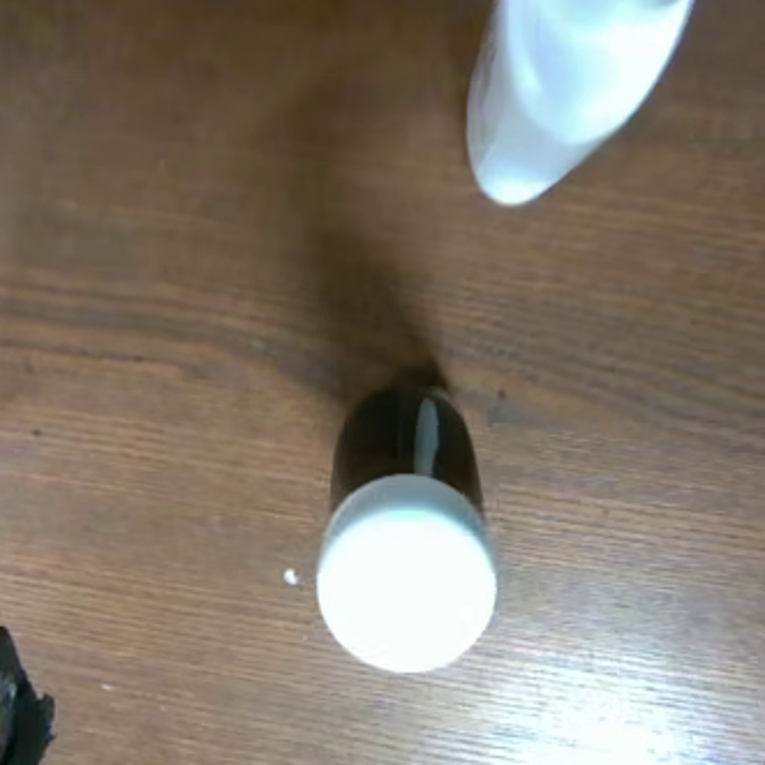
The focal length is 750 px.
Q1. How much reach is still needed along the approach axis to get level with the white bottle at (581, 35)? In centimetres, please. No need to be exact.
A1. 6 centimetres in the pointing direction.

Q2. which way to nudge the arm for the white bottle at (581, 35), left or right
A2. Confirmed: right.

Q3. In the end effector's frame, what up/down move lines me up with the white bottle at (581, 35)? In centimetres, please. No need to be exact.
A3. Move the gripper 7 centimetres up.

